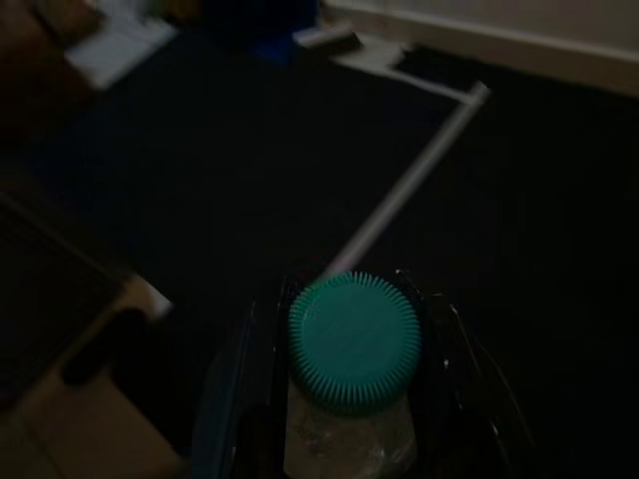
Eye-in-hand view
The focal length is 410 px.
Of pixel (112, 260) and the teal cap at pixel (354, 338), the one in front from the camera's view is the teal cap at pixel (354, 338).
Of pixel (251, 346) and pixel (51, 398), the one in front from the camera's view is pixel (251, 346).
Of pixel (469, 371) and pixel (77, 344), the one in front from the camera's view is pixel (469, 371).
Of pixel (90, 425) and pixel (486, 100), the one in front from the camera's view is pixel (90, 425).
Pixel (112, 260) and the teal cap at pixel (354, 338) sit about 109.6cm from each other.
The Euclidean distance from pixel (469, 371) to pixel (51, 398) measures 116.3cm.
